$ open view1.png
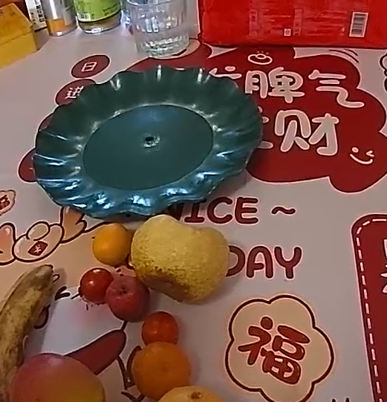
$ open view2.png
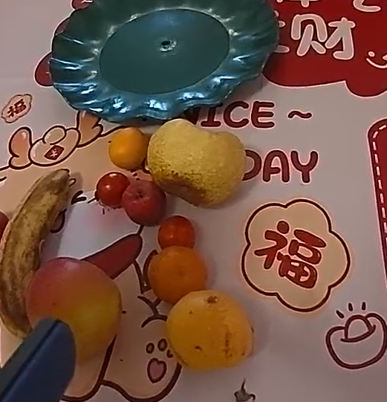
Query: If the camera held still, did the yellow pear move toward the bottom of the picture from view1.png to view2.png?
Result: No.
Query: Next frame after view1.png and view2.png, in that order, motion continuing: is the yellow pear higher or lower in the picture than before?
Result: Higher.
